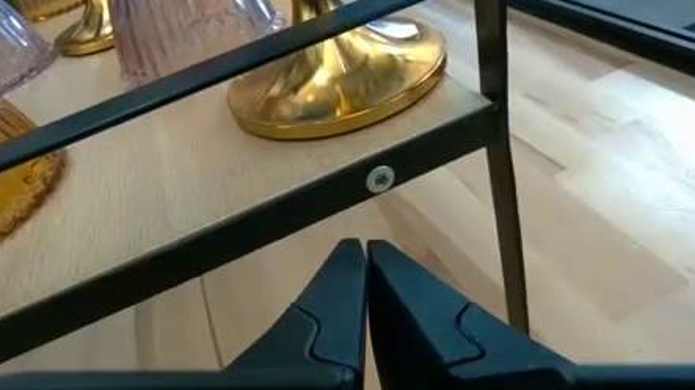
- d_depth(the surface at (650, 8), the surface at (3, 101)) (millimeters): 2064
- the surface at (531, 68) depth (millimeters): 413
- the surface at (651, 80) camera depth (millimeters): 364
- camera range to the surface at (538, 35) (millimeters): 454
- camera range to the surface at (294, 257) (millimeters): 309
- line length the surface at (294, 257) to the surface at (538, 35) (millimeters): 306
